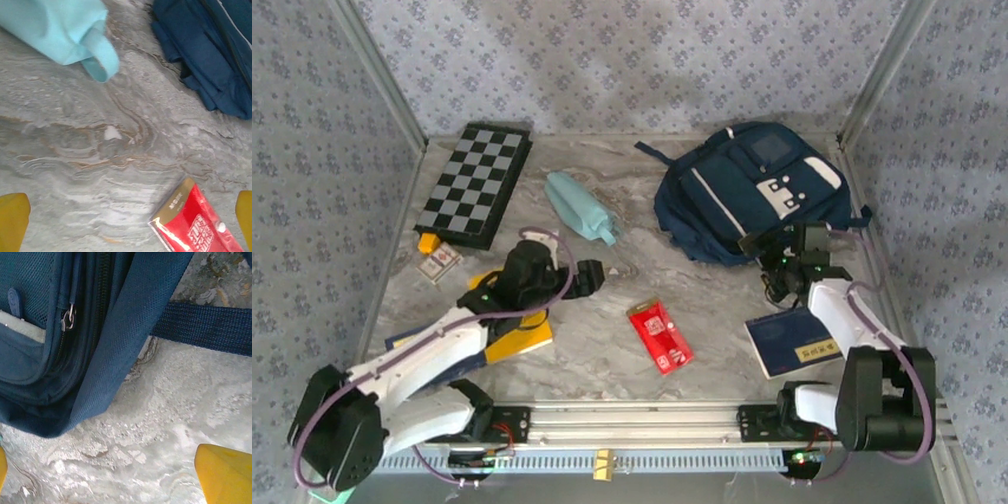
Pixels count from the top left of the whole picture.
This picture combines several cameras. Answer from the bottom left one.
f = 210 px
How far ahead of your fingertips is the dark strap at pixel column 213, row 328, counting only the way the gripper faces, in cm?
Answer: 4.7 centimeters
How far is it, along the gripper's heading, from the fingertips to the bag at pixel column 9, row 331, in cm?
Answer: 8.3 centimeters
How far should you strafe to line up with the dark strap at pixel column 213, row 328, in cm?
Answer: Right 6.5 centimeters
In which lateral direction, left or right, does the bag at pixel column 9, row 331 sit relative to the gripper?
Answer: Left
